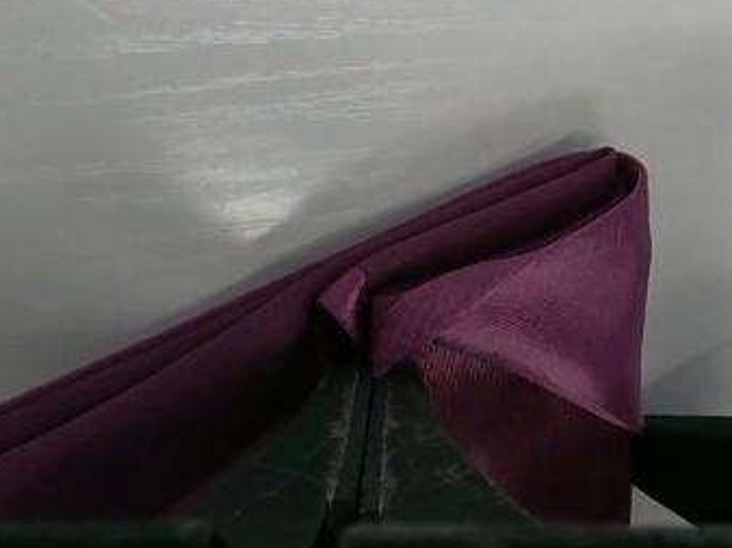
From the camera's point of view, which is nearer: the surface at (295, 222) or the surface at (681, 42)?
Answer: The surface at (295, 222).
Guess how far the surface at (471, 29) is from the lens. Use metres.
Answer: 0.142 m.
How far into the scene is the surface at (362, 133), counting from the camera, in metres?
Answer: 0.139 m.
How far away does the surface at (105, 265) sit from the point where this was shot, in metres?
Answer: 0.126 m.
